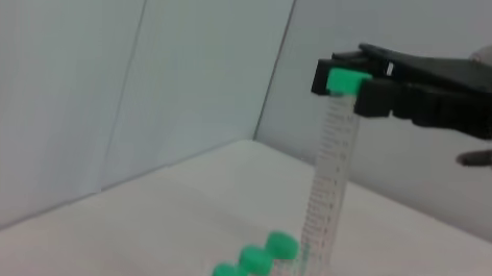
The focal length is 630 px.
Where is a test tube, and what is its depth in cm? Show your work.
Location: (256, 261)
Edge pixels: (243, 270), (272, 268)
Span in the image = √((272 - 243)² + (270 - 268)²) = 29 px
Real span ≈ 1.8 cm
Distance = focal length · real span / span in the image = 630 · 1.8 / 29 = 39.1 cm
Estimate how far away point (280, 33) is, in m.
0.958
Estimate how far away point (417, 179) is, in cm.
89.3
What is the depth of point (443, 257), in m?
0.753
